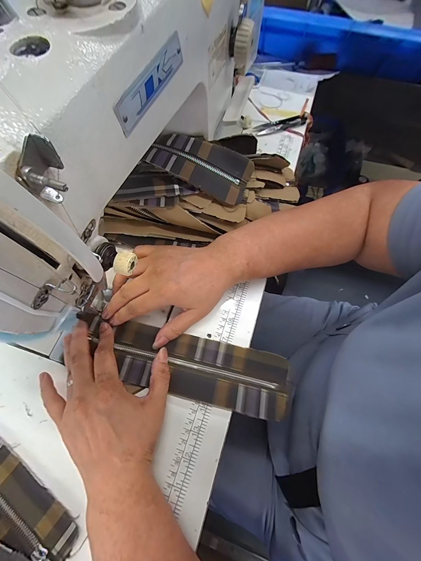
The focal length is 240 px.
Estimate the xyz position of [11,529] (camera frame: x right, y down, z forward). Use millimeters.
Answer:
(-187, 234, 224)

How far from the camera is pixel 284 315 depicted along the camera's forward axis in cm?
47.1

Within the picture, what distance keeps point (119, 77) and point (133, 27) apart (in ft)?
0.117

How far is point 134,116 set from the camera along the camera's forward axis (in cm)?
17.6

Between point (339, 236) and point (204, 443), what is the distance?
28.1 centimetres

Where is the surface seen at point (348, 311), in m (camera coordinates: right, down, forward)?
(0.284, 0.064, 0.491)

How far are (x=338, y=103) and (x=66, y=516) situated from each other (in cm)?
86.7

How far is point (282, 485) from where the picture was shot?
1.020ft

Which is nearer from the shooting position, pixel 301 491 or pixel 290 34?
pixel 301 491

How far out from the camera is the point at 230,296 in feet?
1.035

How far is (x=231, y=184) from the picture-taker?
322 millimetres

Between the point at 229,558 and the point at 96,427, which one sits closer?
the point at 96,427

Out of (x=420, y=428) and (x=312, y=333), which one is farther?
(x=312, y=333)

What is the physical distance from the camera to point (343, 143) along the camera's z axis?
1002 millimetres

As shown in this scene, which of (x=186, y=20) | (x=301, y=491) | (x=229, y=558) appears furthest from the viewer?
(x=229, y=558)

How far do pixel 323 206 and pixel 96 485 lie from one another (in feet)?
1.235

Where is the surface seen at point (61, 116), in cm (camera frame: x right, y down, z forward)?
(-8.3, -9.1, 13.2)

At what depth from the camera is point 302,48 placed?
48.7cm

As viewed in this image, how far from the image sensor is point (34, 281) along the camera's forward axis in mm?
145

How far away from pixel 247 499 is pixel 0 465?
34.0 cm

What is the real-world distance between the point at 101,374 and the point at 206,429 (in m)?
0.126

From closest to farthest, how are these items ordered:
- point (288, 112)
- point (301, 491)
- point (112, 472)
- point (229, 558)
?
1. point (112, 472)
2. point (301, 491)
3. point (288, 112)
4. point (229, 558)

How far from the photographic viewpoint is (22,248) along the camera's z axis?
13.2cm
